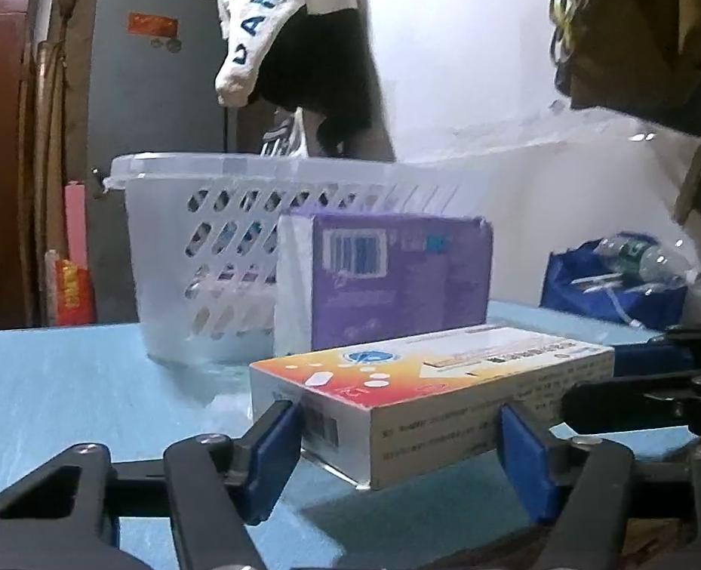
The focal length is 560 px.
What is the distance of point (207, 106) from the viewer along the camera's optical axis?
2.821 m

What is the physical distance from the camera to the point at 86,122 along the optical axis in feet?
8.190

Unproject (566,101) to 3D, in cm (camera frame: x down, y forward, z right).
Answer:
(-36.5, 101.5, 42.1)

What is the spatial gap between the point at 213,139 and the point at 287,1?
5.272 ft

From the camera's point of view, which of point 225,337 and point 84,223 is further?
point 84,223

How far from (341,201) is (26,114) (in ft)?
8.280

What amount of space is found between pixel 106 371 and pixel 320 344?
0.144 metres

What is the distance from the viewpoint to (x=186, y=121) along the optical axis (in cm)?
277.0

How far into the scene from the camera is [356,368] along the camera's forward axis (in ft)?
0.558

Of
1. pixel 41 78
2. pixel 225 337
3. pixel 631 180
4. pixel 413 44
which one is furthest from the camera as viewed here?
pixel 41 78

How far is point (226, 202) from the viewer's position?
13.21 inches

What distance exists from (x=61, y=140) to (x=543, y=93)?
2.390m

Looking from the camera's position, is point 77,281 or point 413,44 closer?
point 413,44

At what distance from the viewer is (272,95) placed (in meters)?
1.469

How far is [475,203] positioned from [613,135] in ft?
2.222

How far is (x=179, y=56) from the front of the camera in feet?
8.809

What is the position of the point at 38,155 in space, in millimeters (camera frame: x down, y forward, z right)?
(-622, 2389, -1529)

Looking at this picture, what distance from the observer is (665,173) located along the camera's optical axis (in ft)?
2.762

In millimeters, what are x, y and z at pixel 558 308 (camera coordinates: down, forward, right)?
(39, 894, 344)

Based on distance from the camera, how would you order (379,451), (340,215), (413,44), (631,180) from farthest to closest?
1. (413,44)
2. (631,180)
3. (340,215)
4. (379,451)

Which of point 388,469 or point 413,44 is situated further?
point 413,44

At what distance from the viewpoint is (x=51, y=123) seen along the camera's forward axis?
246.2cm

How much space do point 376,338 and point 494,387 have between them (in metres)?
0.160
